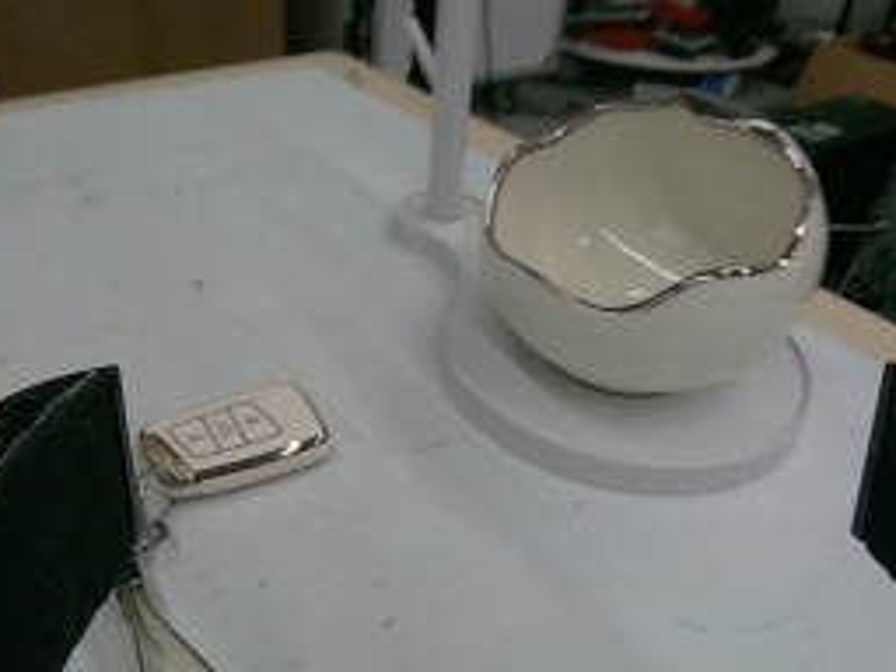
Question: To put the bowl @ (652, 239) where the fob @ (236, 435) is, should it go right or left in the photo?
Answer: left

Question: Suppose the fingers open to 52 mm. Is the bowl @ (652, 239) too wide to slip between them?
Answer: yes

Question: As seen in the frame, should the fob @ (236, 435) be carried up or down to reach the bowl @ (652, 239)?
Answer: up

